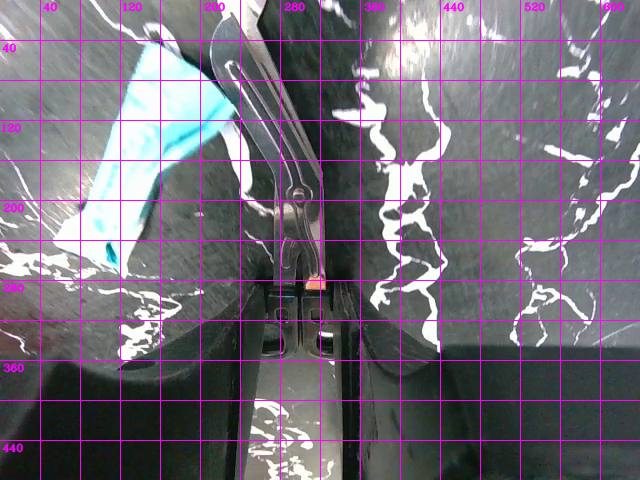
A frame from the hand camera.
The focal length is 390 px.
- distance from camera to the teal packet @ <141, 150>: 4.1 inches.
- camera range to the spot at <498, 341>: 7.1 inches.
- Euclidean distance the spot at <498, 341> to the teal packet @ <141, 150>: 6.5 inches.
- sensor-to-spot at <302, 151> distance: 4.2 inches.
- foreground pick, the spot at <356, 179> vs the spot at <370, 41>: The spot at <370, 41>.
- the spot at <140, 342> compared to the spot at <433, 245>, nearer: The spot at <433, 245>.
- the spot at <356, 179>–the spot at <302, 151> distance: 0.8 inches.
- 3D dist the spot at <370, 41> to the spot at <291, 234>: 2.4 inches.
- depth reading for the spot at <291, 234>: 5.0 inches.
